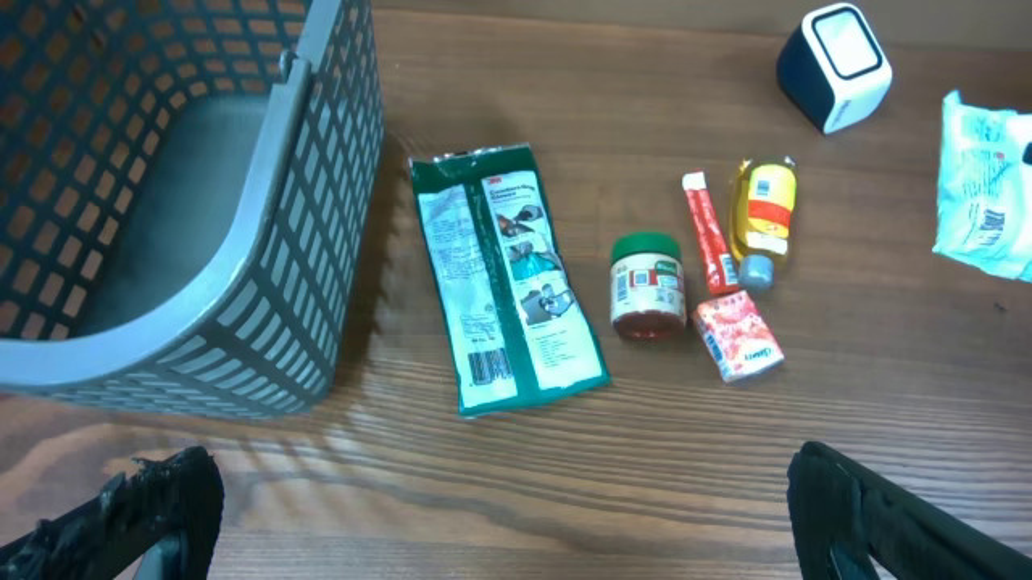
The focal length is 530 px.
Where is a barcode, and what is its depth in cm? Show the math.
Pixel: (489, 363)
Opposite edges: (470, 370), (508, 361)
Span in the image = sqrt((508 - 470)^2 + (370 - 361)^2) = 39 px
Real span: about 3.5 cm
Depth = focal length * real span / span in the image = 530 * 3.5 / 39 = 47.6 cm
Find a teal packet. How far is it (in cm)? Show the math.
Pixel: (528, 361)
Opposite edges: (439, 290), (562, 264)
Span in the image = sqrt((562 - 439)^2 + (290 - 264)^2) = 126 px
Real span: about 12.3 cm
Depth = focal length * real span / span in the image = 530 * 12.3 / 126 = 51.7 cm
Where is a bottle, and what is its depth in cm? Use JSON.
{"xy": [765, 184], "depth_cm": 54.0}
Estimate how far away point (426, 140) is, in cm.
61.1
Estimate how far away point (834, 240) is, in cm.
56.5
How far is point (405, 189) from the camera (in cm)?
57.9
